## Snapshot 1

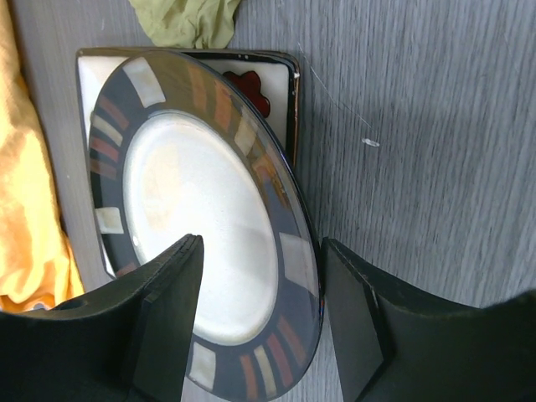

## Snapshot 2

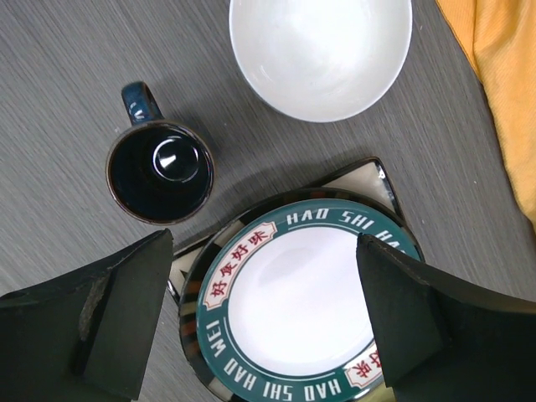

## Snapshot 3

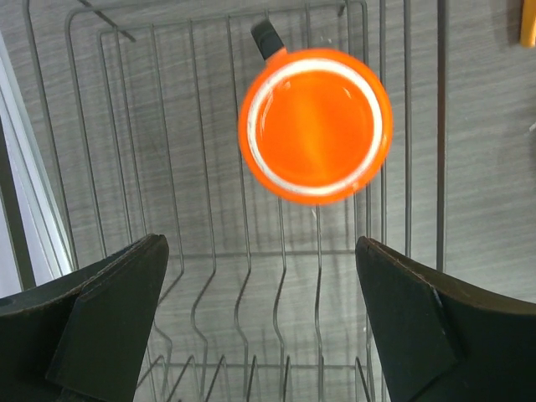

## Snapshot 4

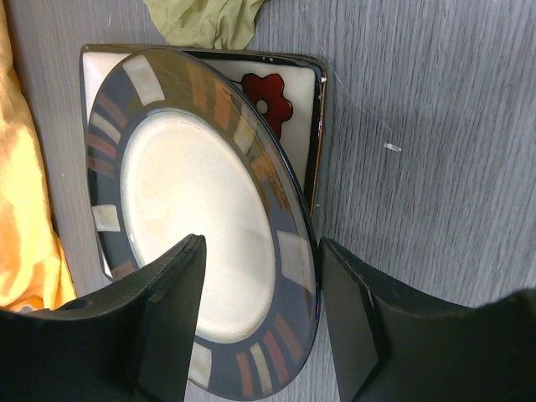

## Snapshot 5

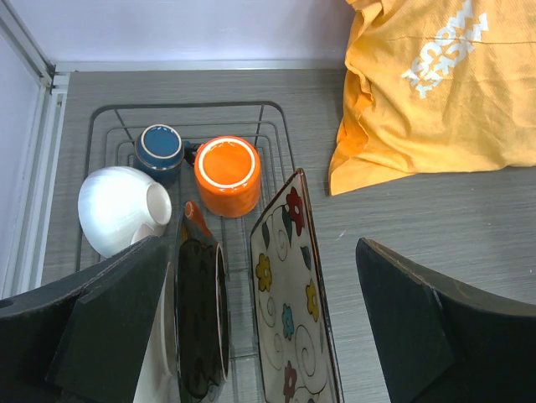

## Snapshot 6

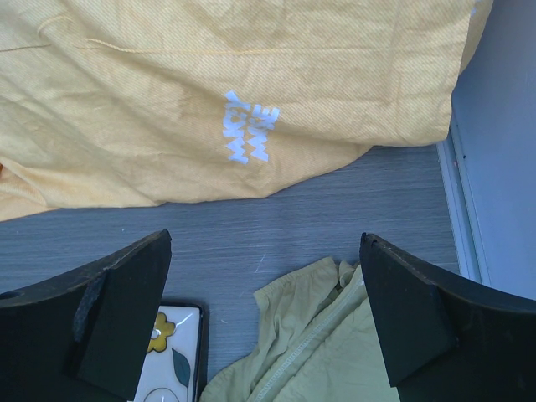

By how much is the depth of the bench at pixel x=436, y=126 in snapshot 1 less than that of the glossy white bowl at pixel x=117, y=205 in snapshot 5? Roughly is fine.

219 mm.

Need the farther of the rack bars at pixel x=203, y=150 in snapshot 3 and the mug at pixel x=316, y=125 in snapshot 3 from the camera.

The rack bars.

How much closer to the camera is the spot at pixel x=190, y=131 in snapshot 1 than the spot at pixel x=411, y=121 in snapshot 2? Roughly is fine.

105 mm.

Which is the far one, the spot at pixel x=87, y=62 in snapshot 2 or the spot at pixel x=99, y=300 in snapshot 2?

The spot at pixel x=87, y=62 in snapshot 2.

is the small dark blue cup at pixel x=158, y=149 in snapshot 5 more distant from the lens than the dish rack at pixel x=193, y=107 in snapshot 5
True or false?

False.

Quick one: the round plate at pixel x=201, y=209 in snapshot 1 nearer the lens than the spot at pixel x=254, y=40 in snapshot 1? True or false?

False.

